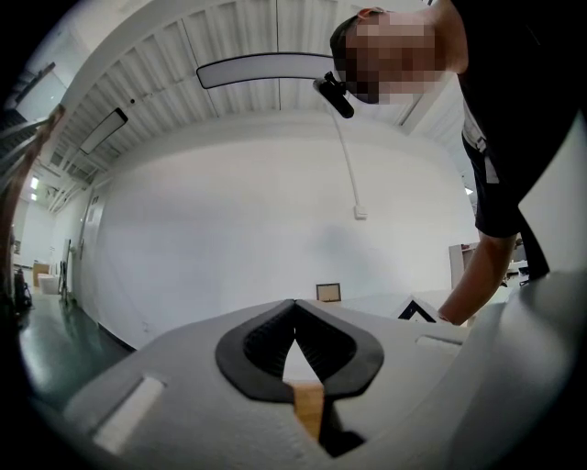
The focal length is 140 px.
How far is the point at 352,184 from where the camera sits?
110.8 cm

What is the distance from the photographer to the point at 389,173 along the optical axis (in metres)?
1.17

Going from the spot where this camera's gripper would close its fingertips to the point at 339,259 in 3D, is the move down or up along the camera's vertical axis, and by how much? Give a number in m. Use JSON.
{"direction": "down", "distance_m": 0.131}

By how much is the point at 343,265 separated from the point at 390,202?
0.73 metres

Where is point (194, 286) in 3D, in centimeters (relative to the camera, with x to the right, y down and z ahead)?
(-74.6, 40.3, 86.3)

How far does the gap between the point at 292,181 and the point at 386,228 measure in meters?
0.87

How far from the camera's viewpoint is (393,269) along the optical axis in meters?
0.92

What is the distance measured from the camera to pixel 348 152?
3.964ft

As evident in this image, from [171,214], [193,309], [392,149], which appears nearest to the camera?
[193,309]

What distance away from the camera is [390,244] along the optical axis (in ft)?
3.20

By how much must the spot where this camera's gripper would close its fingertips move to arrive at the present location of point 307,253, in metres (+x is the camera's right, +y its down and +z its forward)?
(0.080, 0.090, 0.831)

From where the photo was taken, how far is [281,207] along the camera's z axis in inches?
40.44

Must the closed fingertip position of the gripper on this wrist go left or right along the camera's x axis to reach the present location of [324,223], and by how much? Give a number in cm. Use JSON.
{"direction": "right", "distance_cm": 20.8}

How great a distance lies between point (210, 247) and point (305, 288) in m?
0.76

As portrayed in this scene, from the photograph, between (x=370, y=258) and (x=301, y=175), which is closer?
(x=370, y=258)

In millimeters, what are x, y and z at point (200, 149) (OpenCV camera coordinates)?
(-1036, -921, 1205)

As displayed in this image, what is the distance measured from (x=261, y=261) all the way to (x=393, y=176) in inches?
57.01

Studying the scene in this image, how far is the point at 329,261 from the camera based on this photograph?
0.93 m

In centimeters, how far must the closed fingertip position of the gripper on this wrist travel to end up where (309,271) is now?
83.0

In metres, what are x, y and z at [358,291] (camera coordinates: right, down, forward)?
(0.442, 0.409, 0.875)

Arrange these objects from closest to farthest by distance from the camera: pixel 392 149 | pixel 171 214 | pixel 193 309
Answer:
pixel 193 309 → pixel 171 214 → pixel 392 149

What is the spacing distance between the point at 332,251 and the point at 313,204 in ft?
1.27

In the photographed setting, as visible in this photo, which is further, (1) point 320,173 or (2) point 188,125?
(2) point 188,125

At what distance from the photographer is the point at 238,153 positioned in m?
1.17

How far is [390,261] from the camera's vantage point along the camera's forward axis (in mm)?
940

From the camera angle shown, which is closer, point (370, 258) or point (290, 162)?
point (370, 258)

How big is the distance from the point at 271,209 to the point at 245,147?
762mm
